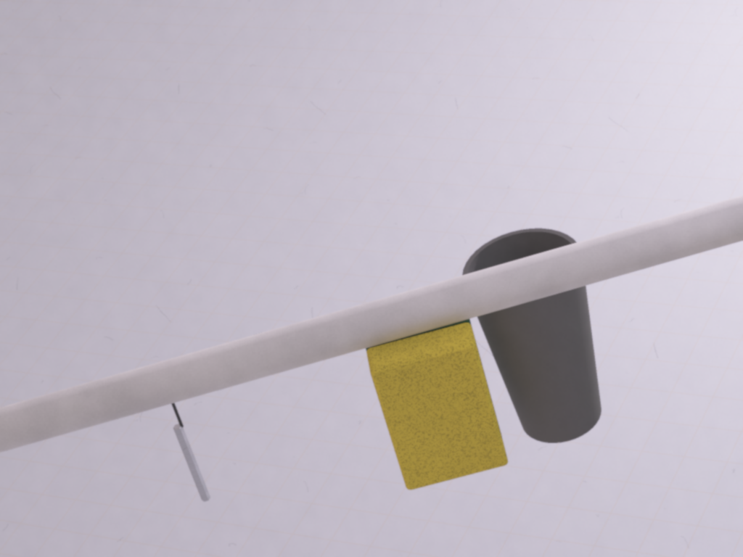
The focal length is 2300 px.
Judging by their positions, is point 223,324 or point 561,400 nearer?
point 561,400

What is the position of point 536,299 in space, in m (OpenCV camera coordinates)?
(0.087, 0.011, 1.210)

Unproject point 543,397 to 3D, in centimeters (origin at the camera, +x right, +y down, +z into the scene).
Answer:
(9.4, 6.5, 125.8)

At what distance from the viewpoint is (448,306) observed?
3.940 feet

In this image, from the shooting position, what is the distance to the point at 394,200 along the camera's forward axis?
200.9 cm

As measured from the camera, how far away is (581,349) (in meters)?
1.25

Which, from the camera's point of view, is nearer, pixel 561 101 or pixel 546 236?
pixel 546 236

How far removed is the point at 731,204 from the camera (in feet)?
3.94

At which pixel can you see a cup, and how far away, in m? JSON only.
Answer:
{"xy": [543, 345], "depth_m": 1.232}

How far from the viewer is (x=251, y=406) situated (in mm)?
1831

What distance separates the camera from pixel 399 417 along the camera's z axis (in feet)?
4.00

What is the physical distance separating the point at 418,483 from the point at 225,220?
0.83 metres

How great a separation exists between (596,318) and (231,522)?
1.086 ft

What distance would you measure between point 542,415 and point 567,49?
0.92 meters

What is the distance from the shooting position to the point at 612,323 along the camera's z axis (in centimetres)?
180.1

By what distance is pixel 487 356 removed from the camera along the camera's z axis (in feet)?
5.93

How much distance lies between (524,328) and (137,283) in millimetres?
833

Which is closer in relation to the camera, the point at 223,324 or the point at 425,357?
the point at 425,357
